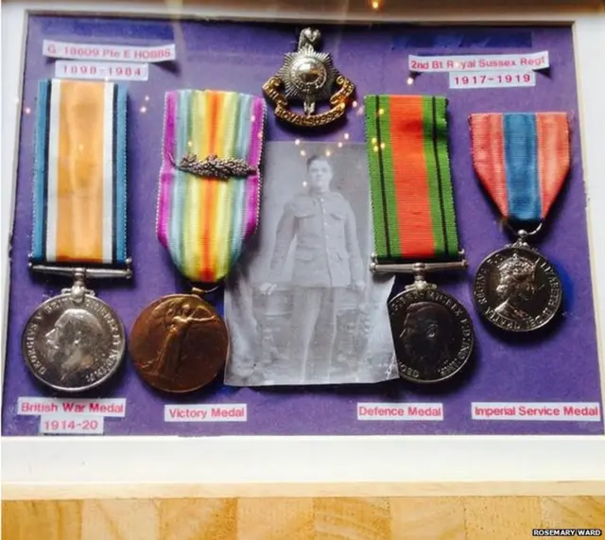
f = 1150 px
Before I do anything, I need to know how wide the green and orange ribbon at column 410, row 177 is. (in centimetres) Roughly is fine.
3 cm
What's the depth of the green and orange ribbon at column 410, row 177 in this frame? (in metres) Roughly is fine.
0.43 m
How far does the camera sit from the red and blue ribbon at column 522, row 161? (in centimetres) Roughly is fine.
44 cm
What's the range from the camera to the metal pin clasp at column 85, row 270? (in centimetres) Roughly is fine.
42 cm
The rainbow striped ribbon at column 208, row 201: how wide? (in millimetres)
36 mm
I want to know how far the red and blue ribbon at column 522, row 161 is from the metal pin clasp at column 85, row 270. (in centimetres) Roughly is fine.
17 cm
